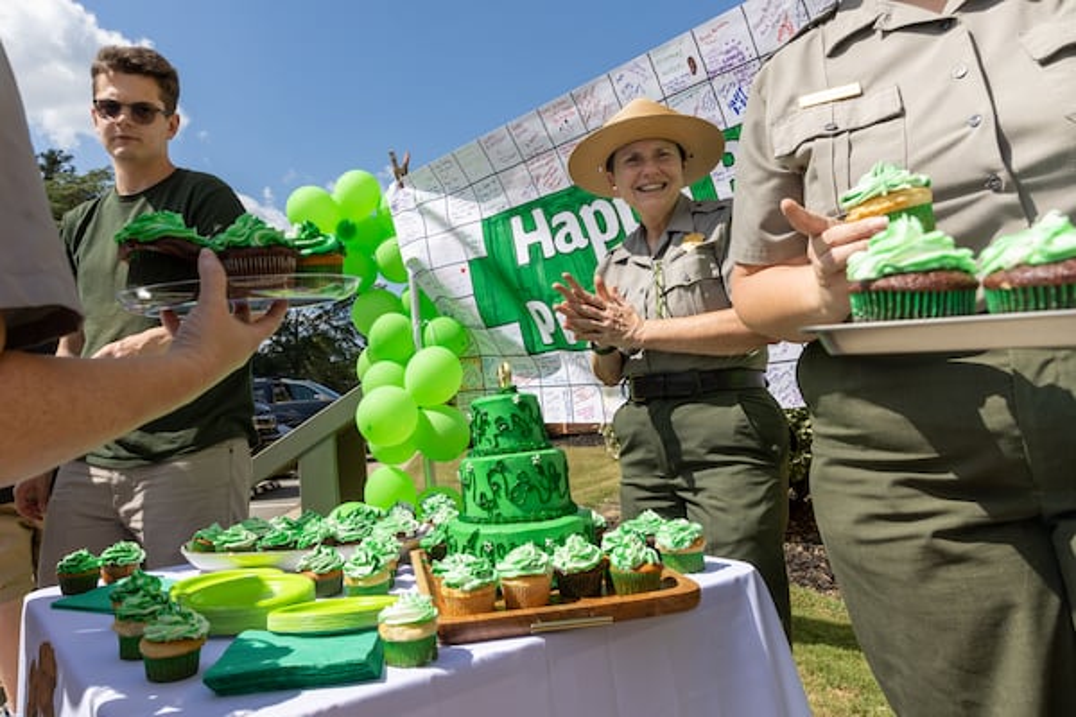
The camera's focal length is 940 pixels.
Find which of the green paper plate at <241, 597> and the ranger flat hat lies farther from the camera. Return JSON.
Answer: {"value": "ranger flat hat"}
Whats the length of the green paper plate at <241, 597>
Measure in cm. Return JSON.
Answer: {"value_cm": 18}
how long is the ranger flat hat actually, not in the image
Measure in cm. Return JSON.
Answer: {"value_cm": 32}
